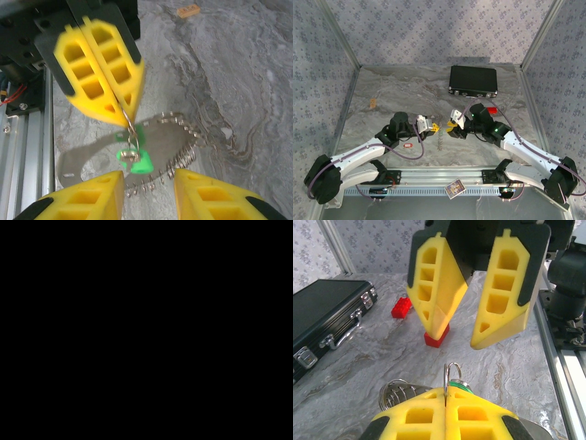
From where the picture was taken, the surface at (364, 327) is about 0.447 m away.
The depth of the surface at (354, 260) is 0.774 m.
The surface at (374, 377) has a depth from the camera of 0.330 m.
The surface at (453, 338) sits 0.382 m from the camera.
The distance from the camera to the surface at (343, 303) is 0.412 m.
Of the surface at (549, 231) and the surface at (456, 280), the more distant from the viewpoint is the surface at (456, 280).
